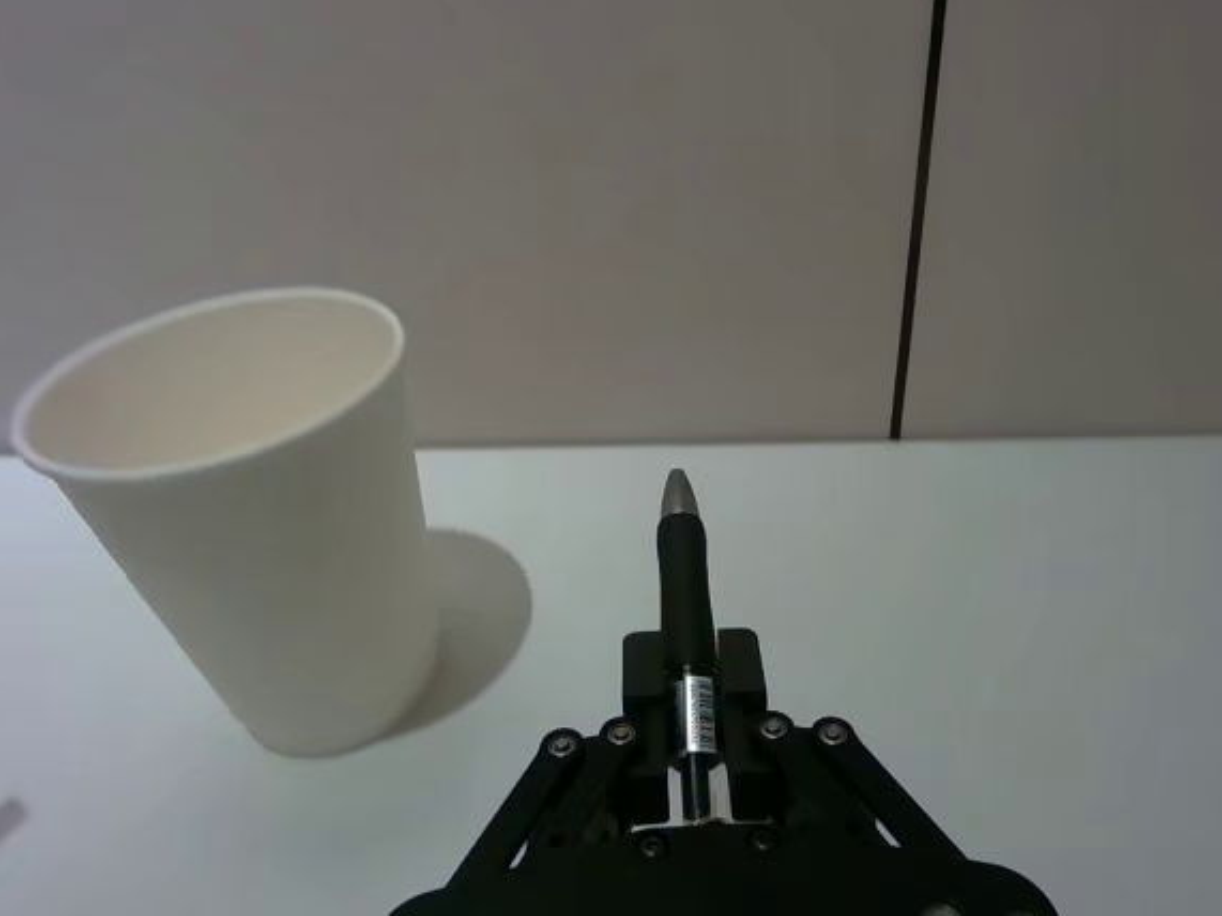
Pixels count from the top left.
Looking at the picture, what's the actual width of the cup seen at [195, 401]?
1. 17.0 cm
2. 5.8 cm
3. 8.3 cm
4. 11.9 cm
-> 3
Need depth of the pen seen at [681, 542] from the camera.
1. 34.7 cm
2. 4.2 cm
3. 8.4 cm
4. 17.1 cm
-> 4
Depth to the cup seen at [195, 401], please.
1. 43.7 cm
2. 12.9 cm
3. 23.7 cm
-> 3
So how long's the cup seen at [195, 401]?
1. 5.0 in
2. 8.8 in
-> 1
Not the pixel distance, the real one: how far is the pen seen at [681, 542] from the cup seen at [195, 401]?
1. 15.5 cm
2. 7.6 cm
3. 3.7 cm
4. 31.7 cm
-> 1
